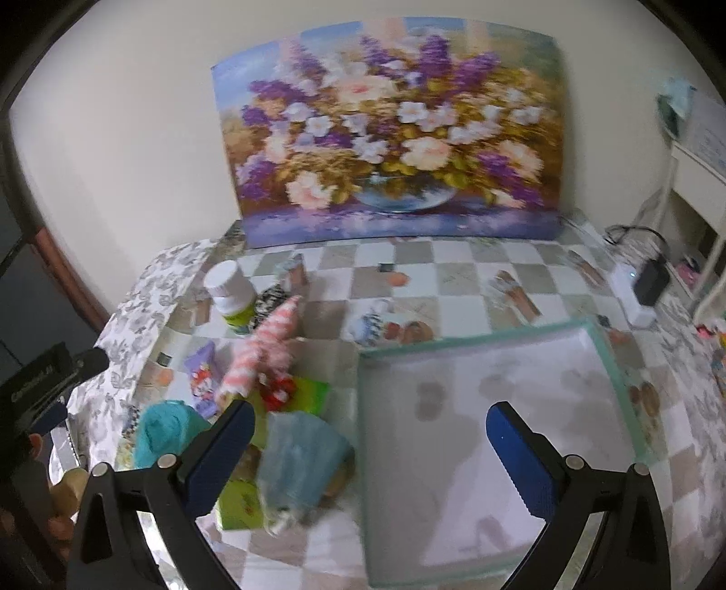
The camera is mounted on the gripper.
How far does pixel (591, 370) lie from the point of view of this shot?
(A) 13.7 centimeters
(B) 25.2 centimeters
Answer: B
Give me the range from the camera to pixel (183, 319).
(A) 64.9 centimeters
(B) 39.3 centimeters
(C) 107.1 centimeters
Answer: B
Please report the distance between the lens and pixel (470, 500).
(A) 72.7 centimeters
(B) 10.5 centimeters
(C) 38.2 centimeters
(D) 20.0 centimeters
Answer: D
How far is pixel (295, 102) beyond pixel (451, 479) as seen from the camera?
(A) 6.0 centimeters
(B) 12.0 centimeters
(C) 3.0 centimeters
Answer: B
Tell me how far into the scene pixel (433, 475) sits, measured from the camera.
(A) 14.8 centimeters
(B) 22.2 centimeters
(C) 9.8 centimeters
(D) 6.5 centimeters
Answer: B
Work out how far pixel (470, 500) is from pixel (433, 475).
(A) 4.4 centimeters
(B) 2.7 centimeters
Answer: A
